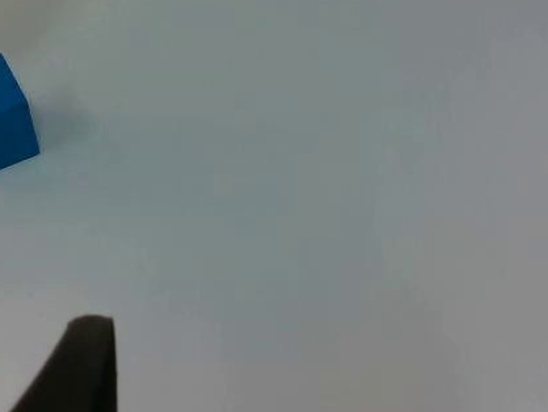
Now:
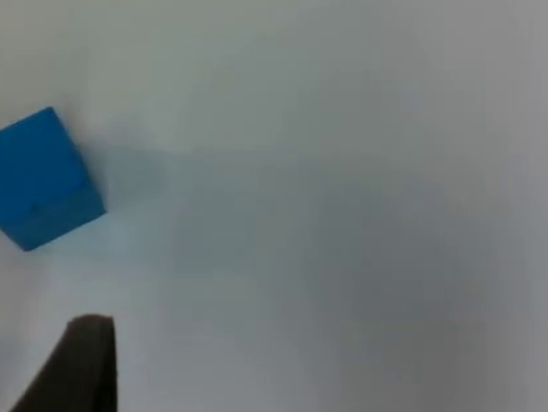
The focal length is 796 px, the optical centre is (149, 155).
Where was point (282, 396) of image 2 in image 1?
[191, 282]
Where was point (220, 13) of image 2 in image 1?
[144, 22]
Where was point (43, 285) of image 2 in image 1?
out of view
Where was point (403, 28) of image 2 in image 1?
[289, 33]
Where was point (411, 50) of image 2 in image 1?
[296, 46]
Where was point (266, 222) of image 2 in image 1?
[180, 159]
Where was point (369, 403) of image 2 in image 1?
[266, 285]
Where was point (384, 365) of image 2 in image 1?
[279, 257]
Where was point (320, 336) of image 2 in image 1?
[224, 238]
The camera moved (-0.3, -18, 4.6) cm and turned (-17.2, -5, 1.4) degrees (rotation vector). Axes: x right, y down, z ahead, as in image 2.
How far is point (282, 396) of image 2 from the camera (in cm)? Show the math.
Match in image 1: (191, 282)
Lens distortion: small
With the camera's turn undone = (191, 282) rotated by (17.2, 5, -1.4) degrees = (262, 39)
Shift in y = 39 − 396 = -357 px
Pixels from centre = 39 − 155 = -116 px
Depth = (focal length × move down − pixels from centre × move ahead) / shift = (796 × (-18) − (-116) × 4.6) / (-357) = (-14328 − (-533.6)) / (-357) = -13794.4 / (-357) = 38.6 cm
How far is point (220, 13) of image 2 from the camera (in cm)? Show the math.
Match in image 1: (144, 22)
Lens distortion: small
With the camera's turn undone = (144, 22) rotated by (17.2, 5, -1.4) degrees = (211, -247)
Shift in y = -247 − 13 = -260 px
Pixels from centre = -247 − 155 = -402 px
Depth = (focal length × move down − pixels from centre × move ahead) / shift = (796 × (-18) − (-402) × 4.6) / (-260) = (-14328 − (-1849.2)) / (-260) = -12478.8 / (-260) = 48.0 cm
